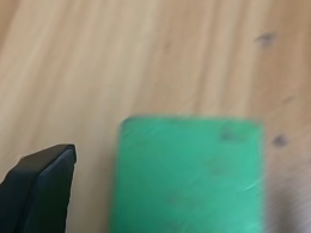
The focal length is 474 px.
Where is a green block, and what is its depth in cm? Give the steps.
Pixel: (188, 189)
Endpoints: (113, 187), (265, 196)
Size in the image = sqrt((265 - 113)^2 + (196 - 187)^2) = 152 px
Actual size ≈ 3.9 cm
Distance from the camera = focal length * actual size / size in the image = 474 * 3.9 / 152 = 12.2 cm
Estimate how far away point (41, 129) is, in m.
0.171
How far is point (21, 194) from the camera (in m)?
0.090
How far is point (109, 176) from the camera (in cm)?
16.4
